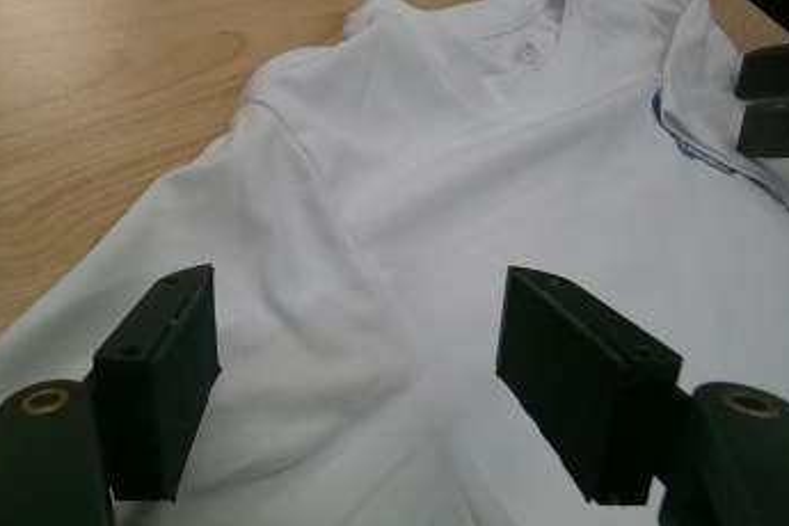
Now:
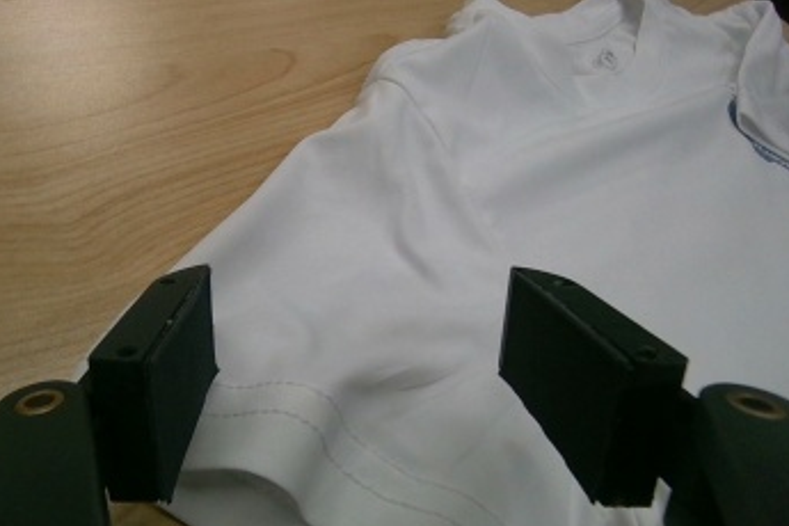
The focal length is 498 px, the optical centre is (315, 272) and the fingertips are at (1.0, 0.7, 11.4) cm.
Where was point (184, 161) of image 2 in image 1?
[131, 150]
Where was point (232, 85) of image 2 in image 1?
[180, 70]
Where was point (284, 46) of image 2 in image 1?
[234, 28]
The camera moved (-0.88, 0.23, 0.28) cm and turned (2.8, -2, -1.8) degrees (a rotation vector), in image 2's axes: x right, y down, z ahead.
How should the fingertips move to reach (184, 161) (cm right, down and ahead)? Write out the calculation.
Match in image 1: (131, 150)
Lens distortion: small
Corrected for the turn = (131, 150) rotated by (-2.8, 2, 1.8) degrees = (156, 172)
Shift in x = 156 − 184 = -28 px
Pixels from centre = 156 − 315 = -159 px
Depth = (focal length × move right − pixels from centre × move ahead) / shift = (498 × (-0.88) − (-159) × 0.28) / (-28) = (-438.24 − (-44.52)) / (-28) = -393.72 / (-28) = 14.1 cm
Right of the camera = (x − centre x) × depth / focal length = (184 − 315) × 14.1 / 498 = -3.7 cm
Down from the camera = (y − centre y) × depth / focal length = (161 − 272) × 14.1 / 498 = -3.1 cm
Offset = (right, down, depth) − fingertips = (-3.7, -3.1, 14.1) − (1.0, 0.7, 11.4) = (-4.7, -3.8, 2.7) cm
If I closed now, would that point be between the fingertips? no
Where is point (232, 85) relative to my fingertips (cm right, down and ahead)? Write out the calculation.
Match in image 1: (180, 70)
Lens distortion: small
Corrected for the turn = (180, 70) rotated by (-2.8, 2, 1.8) degrees = (207, 96)
Shift in x = 207 − 232 = -25 px
Pixels from centre = 207 − 315 = -108 px
Depth = (focal length × move right − pixels from centre × move ahead) / shift = (498 × (-0.88) − (-108) × 0.28) / (-25) = (-438.24 − (-30.24)) / (-25) = -408 / (-25) = 16.3 cm
Right of the camera = (x − centre x) × depth / focal length = (232 − 315) × 16.3 / 498 = -2.7 cm
Down from the camera = (y − centre y) × depth / focal length = (85 − 272) × 16.3 / 498 = -6.1 cm
Offset = (right, down, depth) − fingertips = (-2.7, -6.1, 16.3) − (1.0, 0.7, 11.4) = (-3.7, -6.8, 4.9) cm
If I closed now, would that point be between the fingertips? no
